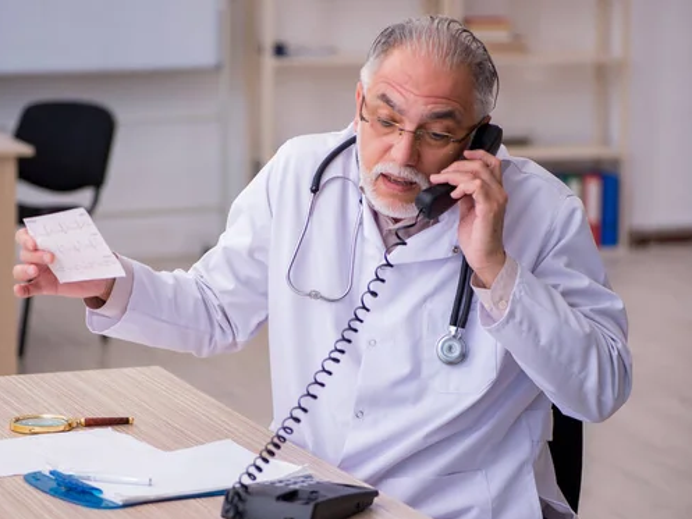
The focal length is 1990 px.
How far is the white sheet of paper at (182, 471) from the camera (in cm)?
275.5
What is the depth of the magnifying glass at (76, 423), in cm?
297.1
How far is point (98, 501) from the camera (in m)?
2.663
